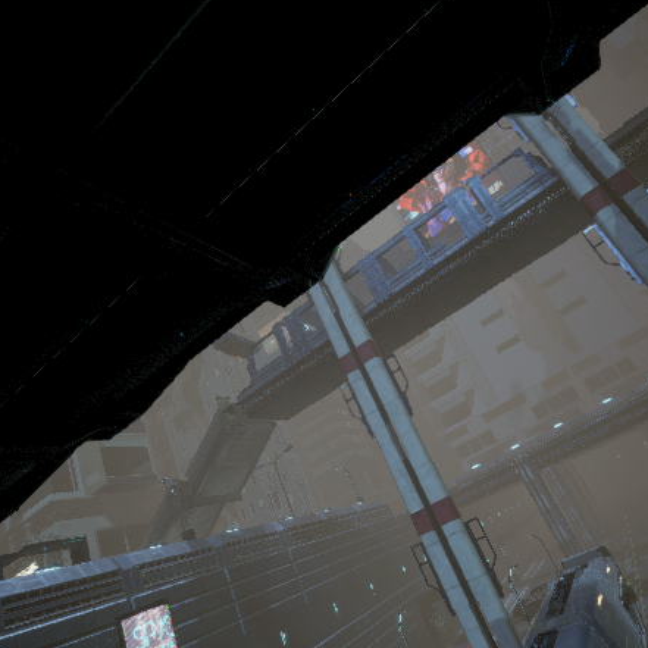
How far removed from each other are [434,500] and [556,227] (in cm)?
1566

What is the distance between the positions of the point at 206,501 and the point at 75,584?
41.3 feet

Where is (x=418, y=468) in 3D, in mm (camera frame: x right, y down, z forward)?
(4603, 7105, 22196)

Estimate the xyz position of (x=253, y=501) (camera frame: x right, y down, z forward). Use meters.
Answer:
(-8.28, 21.16, 54.25)

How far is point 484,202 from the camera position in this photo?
2493 cm

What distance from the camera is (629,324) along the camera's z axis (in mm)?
75901

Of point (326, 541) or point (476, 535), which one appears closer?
point (326, 541)

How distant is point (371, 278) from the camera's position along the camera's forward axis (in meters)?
27.6

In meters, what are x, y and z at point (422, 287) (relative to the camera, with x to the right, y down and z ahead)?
(5.44, -1.90, 25.86)

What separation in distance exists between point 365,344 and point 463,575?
12.2 metres

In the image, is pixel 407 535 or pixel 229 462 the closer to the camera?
pixel 229 462

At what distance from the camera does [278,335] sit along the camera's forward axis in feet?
99.1

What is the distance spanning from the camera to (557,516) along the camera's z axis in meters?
40.8

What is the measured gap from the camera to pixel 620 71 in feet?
222

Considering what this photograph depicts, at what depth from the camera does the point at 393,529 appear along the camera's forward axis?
43.3 m

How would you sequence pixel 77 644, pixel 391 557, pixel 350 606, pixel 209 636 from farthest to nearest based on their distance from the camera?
pixel 391 557 → pixel 350 606 → pixel 209 636 → pixel 77 644

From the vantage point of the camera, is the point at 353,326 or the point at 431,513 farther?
the point at 353,326

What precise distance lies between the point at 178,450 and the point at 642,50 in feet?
268

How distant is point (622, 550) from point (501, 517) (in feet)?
91.1

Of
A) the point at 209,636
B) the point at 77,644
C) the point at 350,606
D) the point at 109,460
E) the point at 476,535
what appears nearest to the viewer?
the point at 77,644

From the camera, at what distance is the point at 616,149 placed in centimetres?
2220

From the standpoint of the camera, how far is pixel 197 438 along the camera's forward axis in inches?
2494

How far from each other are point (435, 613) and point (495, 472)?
46.8ft
